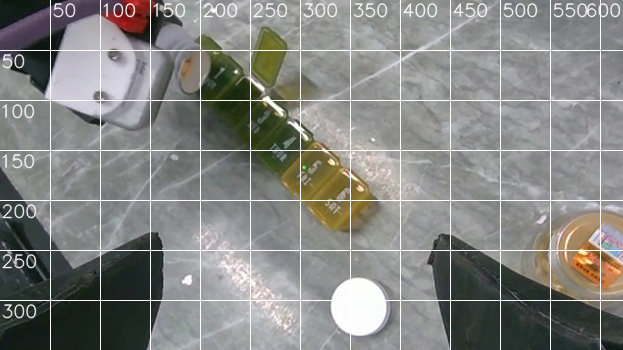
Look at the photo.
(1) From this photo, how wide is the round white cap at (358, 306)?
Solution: Approximately 41 millimetres.
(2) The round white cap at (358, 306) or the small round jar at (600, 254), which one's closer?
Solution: The small round jar is closest.
